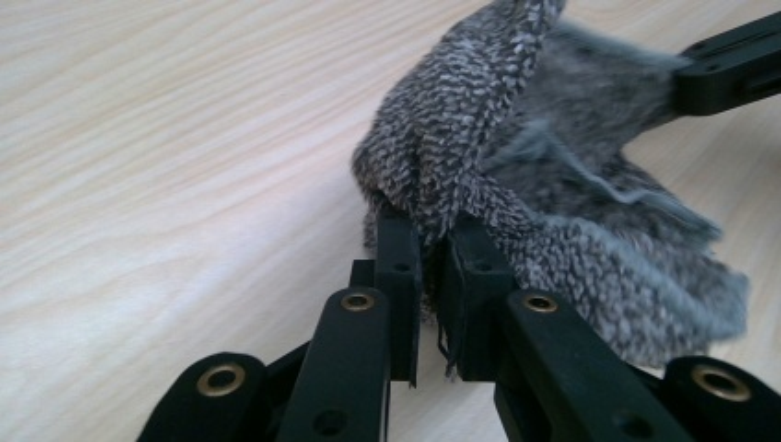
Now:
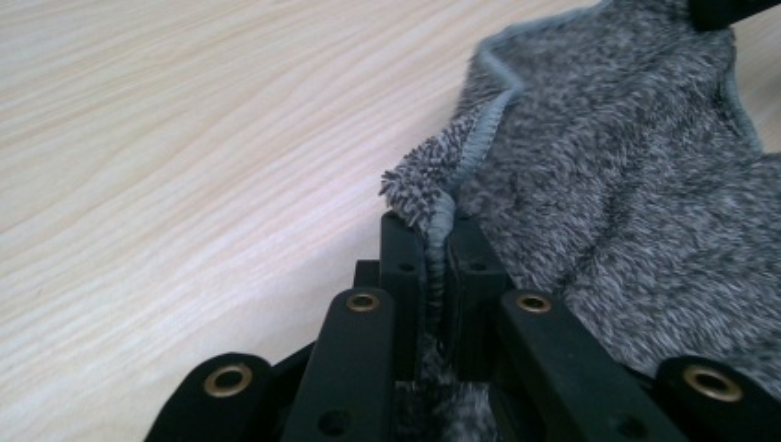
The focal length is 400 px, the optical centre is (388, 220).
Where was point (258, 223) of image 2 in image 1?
[122, 163]
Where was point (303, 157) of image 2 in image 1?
[180, 100]
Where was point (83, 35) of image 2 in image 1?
out of view
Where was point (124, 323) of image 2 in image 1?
out of view
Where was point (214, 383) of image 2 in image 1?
on the gripper
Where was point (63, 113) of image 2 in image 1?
out of view
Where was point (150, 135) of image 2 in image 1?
out of view
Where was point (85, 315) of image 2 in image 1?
out of view
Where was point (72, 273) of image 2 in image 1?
out of view
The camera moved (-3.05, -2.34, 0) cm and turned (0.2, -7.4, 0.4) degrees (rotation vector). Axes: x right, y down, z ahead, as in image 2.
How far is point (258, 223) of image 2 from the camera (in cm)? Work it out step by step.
Same point in image 1: (122, 163)
Lens distortion: small
With the camera's turn undone = (122, 163) rotated by (-0.2, 7.4, -0.4) degrees = (191, 170)
Parallax in x = 191 - 258 = -67 px
Pixels from centre = 191 - 388 = -197 px
Depth = (focal length * move right - pixels from centre * move ahead) / parallax = (400 * (-3.05) - (-197) * 0) / (-67) = (-1220 - 0) / (-67) = -1220 / (-67) = 18.2 cm
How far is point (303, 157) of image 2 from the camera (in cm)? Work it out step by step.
Same point in image 1: (180, 100)
Lens distortion: small
With the camera's turn undone = (180, 100) rotated by (-0.2, 7.4, -0.4) degrees = (241, 109)
Parallax in x = 241 - 303 = -62 px
Pixels from centre = 241 - 388 = -147 px
Depth = (focal length * move right - pixels from centre * move ahead) / parallax = (400 * (-3.05) - (-147) * 0) / (-62) = (-1220 - 0) / (-62) = -1220 / (-62) = 19.7 cm
